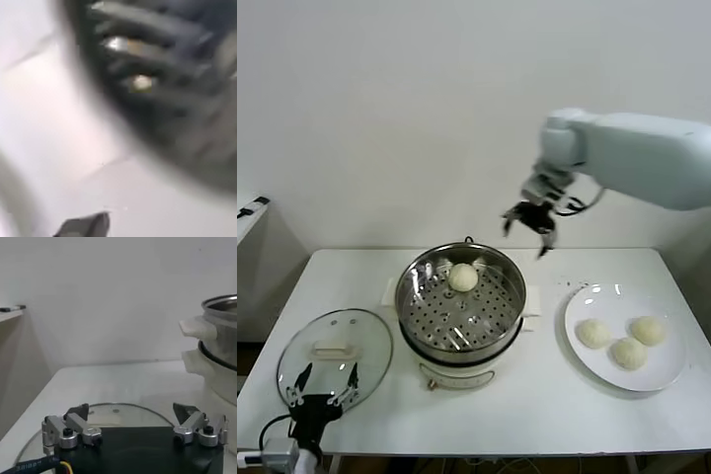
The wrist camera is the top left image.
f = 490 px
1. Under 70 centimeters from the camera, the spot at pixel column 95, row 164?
Yes
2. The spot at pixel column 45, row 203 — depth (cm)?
Around 48.8 centimeters
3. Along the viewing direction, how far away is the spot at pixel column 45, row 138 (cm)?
Around 48.6 centimeters
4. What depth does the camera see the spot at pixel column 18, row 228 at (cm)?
Around 48.7 centimeters
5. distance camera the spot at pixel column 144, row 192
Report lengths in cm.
Around 49.4 centimeters
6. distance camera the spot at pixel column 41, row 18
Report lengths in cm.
Around 48.2 centimeters
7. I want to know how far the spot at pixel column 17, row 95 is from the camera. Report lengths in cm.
Around 48.3 centimeters
